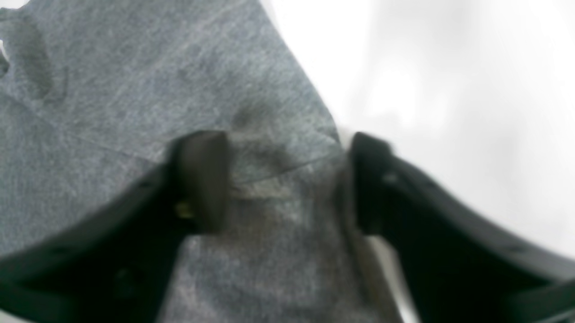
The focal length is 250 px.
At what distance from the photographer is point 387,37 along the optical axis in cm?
12.4

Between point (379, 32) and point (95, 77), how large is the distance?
14.8cm

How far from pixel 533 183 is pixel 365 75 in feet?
0.288

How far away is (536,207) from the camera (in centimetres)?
10.3

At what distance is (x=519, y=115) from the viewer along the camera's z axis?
0.108 metres

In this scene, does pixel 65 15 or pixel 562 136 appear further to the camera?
pixel 65 15

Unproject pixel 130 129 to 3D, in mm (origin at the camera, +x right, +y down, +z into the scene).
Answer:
(-78, -16, 121)

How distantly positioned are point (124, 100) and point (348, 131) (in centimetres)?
11.4

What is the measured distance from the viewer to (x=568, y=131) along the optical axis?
0.103 m

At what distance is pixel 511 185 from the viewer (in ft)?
0.349

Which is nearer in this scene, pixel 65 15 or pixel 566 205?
pixel 566 205

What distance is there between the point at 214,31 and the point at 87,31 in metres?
0.075

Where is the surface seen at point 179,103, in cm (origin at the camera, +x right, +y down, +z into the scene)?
(-5.2, -2.8, 11.9)

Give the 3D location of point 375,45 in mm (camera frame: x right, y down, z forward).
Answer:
(45, -60, 126)

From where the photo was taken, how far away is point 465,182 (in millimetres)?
112

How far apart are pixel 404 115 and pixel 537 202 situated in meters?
0.065

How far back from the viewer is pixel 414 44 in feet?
0.398

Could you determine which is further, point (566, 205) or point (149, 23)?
point (149, 23)

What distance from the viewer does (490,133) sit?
0.111 m

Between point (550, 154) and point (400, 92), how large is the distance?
6.7 cm

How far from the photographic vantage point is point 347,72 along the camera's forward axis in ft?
0.423
